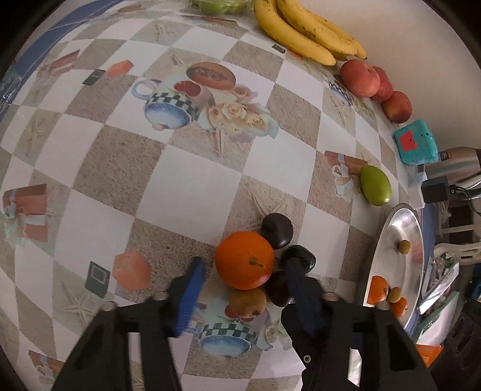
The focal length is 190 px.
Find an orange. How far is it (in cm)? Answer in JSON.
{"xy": [244, 257], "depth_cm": 10.7}
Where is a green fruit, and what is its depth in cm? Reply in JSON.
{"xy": [375, 182], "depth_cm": 17.1}
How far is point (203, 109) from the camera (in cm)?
14.1
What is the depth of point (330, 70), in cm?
22.0
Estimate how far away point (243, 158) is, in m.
0.149
